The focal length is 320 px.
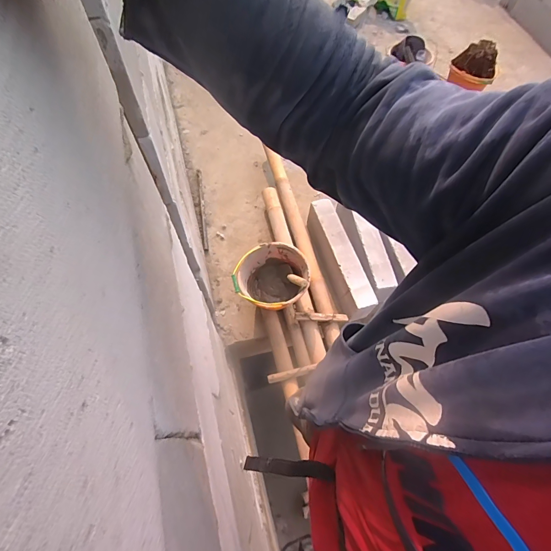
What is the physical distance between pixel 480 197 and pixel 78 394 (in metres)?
0.27

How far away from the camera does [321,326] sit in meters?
1.50

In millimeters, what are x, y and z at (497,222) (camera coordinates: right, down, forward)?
(148, -35, 214)

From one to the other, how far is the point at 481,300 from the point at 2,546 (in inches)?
10.10

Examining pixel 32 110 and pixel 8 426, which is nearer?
pixel 8 426

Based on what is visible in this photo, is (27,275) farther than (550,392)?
No

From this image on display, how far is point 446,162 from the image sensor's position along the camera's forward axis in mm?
235

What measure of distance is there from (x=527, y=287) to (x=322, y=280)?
1359mm

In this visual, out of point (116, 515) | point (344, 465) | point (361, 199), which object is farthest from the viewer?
point (344, 465)

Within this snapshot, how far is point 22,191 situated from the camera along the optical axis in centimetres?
12.5

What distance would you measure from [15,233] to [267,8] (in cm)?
21.5

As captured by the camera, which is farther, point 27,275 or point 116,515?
point 116,515

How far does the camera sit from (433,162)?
242 millimetres

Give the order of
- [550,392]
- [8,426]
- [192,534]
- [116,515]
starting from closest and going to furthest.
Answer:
[8,426] → [116,515] → [550,392] → [192,534]

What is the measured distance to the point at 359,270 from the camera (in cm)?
145.6

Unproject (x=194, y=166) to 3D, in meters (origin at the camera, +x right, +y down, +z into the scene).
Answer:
(-0.505, -0.676, 2.000)

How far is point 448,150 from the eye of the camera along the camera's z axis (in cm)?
23.3

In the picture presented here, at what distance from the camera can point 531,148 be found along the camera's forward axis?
19.5 cm

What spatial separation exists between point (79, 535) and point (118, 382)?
0.07 meters

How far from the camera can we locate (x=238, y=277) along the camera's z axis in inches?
52.33

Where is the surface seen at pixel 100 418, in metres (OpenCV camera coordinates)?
(-0.080, 0.065, 0.146)

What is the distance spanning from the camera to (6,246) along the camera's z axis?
0.11 m

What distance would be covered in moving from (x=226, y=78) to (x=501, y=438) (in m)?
0.32
